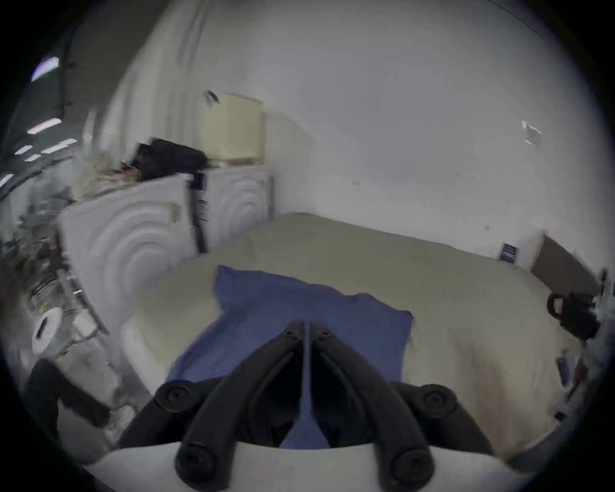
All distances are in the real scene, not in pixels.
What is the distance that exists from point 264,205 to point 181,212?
0.644m

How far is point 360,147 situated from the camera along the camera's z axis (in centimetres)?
100.3

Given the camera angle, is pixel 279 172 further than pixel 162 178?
Yes

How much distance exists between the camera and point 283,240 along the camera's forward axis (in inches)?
33.28

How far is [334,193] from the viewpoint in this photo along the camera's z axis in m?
1.189

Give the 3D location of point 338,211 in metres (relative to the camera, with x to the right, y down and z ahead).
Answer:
(0.210, -0.245, 1.227)

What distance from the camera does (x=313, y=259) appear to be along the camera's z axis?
2.286 ft

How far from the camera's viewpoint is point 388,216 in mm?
1103

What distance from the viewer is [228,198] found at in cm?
87.9

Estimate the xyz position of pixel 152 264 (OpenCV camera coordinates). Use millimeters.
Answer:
(-607, 70, 539)

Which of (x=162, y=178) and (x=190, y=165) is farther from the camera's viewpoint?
(x=190, y=165)

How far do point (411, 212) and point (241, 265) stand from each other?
1.026m

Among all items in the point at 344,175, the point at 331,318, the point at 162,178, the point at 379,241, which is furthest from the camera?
the point at 344,175

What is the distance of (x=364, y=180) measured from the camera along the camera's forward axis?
42.50 inches

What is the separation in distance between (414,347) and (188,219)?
0.920 m

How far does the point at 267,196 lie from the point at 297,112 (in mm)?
655

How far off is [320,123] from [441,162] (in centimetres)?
81.6

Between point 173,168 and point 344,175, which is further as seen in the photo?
point 344,175

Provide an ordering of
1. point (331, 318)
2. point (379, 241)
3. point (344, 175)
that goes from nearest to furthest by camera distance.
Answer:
point (331, 318), point (379, 241), point (344, 175)

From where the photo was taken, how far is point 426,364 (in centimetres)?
30.2

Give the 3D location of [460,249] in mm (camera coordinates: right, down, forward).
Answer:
(1046, 18, 959)

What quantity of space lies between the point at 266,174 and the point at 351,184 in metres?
0.575

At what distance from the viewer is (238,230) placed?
3.364 ft
